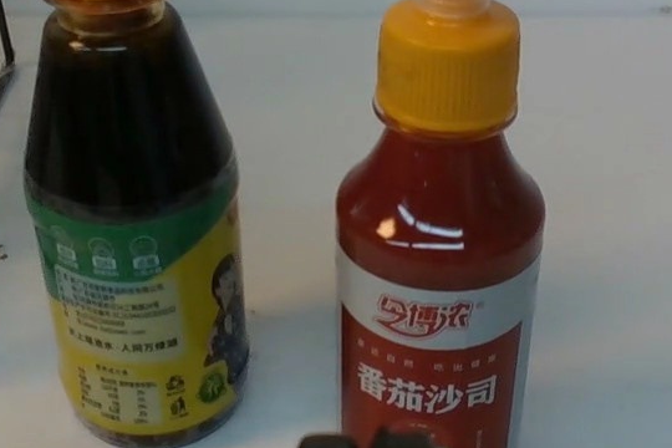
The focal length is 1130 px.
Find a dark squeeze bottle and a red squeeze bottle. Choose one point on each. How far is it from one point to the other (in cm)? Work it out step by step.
Dark squeeze bottle: at (131, 181), depth ≈ 28.0 cm
Red squeeze bottle: at (441, 254), depth ≈ 25.1 cm
Offset in the image plane ≈ 7.6 cm
Depth offset = 28.0 - 25.1 = 2.9 cm
Total distance = √(offset in the image plane² + depth offset²) = √(7.6² + 2.9²) = 8.1 cm
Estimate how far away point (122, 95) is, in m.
0.272
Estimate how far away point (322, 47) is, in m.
0.576
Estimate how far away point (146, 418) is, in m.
0.329
